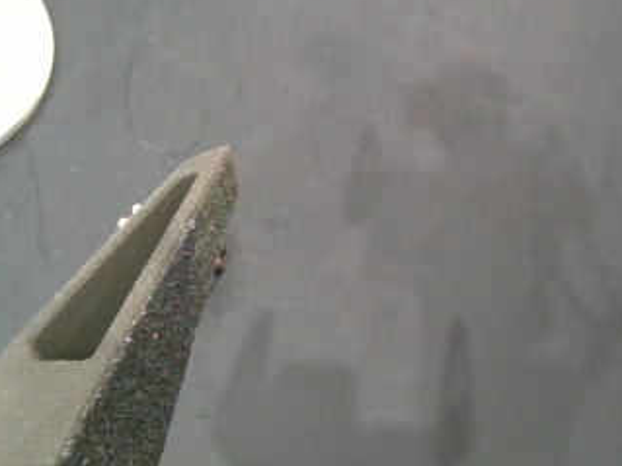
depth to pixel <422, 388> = 341 millimetres.
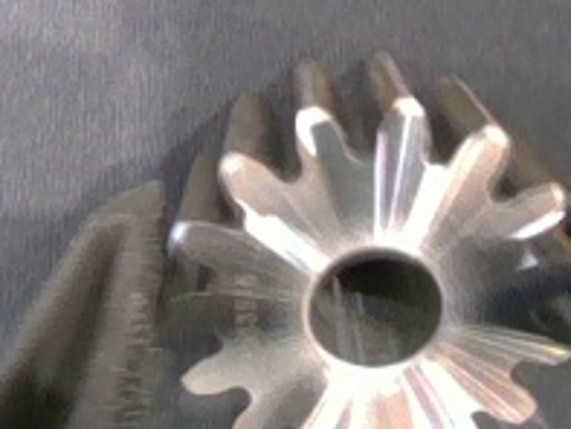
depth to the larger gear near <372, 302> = 112 millimetres.
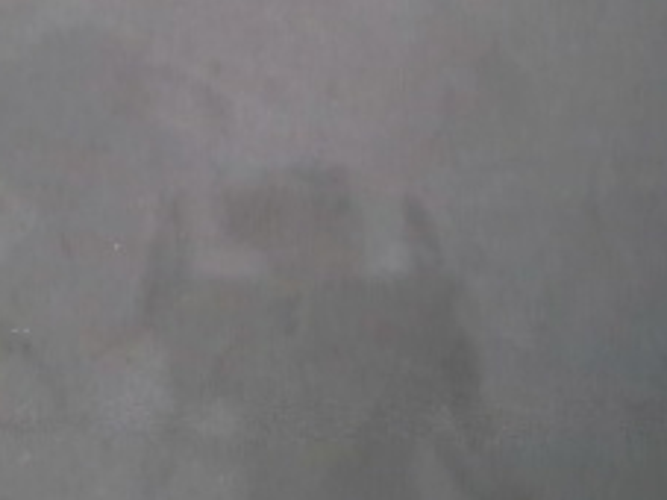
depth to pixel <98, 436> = 380 millimetres.
